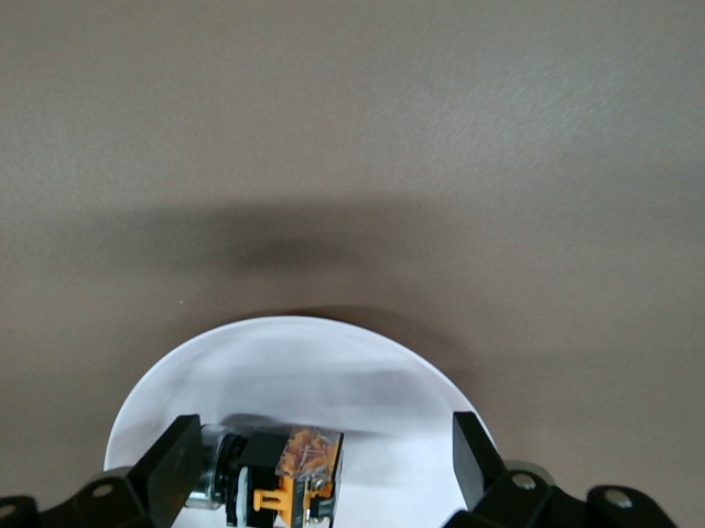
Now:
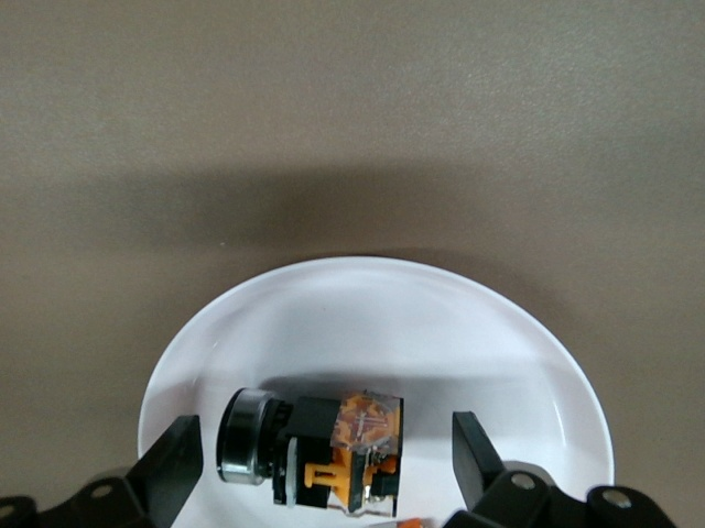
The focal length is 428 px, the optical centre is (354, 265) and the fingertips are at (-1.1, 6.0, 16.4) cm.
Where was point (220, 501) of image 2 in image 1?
[180, 525]
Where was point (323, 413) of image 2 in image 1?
[274, 446]
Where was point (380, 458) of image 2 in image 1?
[318, 484]
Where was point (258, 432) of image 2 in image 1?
[215, 463]
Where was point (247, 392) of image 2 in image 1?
[208, 427]
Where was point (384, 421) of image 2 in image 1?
[324, 453]
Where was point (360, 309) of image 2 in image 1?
[305, 357]
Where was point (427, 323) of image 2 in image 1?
[361, 372]
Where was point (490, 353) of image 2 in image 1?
[413, 401]
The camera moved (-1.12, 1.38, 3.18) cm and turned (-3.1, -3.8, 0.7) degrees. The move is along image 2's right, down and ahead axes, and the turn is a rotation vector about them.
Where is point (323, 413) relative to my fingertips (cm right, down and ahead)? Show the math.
Match in image 1: (274, 446)
Lens distortion: small, but there's too little parallax to triangulate reliably
Estimated depth: about 16.0 cm
Right of the camera = (x - centre x) * depth / focal length = (323 - 354) * 16.0 / 428 = -1.2 cm
Down from the camera = (y - centre y) * depth / focal length = (413 - 265) * 16.0 / 428 = 5.5 cm
Offset = (right, down, depth) - fingertips = (-1.2, 5.5, 16.0) - (-1.1, 6.0, 16.4) = (-0.1, -0.5, -0.4) cm
Between the fingers? yes
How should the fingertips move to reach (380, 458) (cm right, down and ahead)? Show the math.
Match in image 1: (318, 484)
Lens distortion: small
With the camera's turn undone = (318, 484) rotated by (3.1, 3.8, -0.7) degrees = (349, 455)
Shift in x = 349 - 380 = -31 px
Pixels from centre = 349 - 354 = -5 px
Depth = (focal length * move right - pixels from centre * move ahead) / shift = (428 * (-1.12) - (-5) * 3.18) / (-31) = (-479.36 - (-15.9)) / (-31) = -463.46 / (-31) = 15.0 cm
Right of the camera = (x - centre x) * depth / focal length = (380 - 354) * 15.0 / 428 = 0.9 cm
Down from the camera = (y - centre y) * depth / focal length = (458 - 265) * 15.0 / 428 = 6.8 cm
Offset = (right, down, depth) - fingertips = (0.9, 6.8, 15.0) - (-1.1, 6.0, 16.4) = (2.0, 0.8, -1.4) cm
Between the fingers? yes
